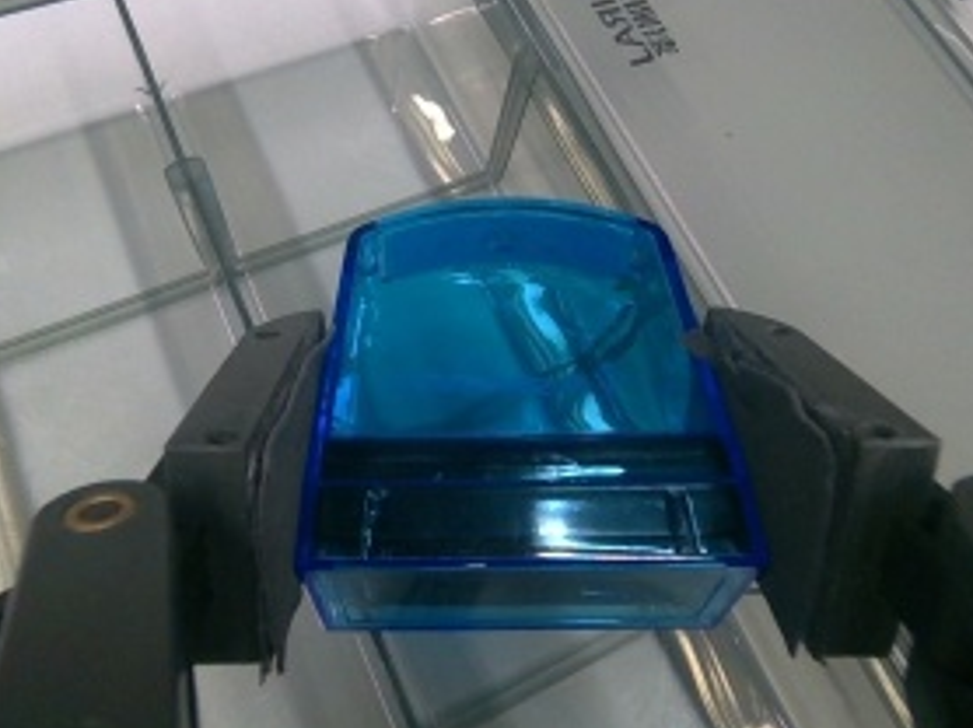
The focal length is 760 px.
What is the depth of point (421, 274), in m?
0.097
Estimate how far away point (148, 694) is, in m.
0.047
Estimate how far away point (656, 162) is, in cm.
17.9
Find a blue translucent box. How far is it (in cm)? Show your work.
Location: (526, 491)
Opposite edges: (321, 416), (723, 411)
Apparent size = √((723 - 321)² + (416 - 411)²) = 402 px
Physical size ≈ 4.6 cm
Distance = focal length × physical size / apparent size = 760 × 4.6 / 402 = 8.7 cm
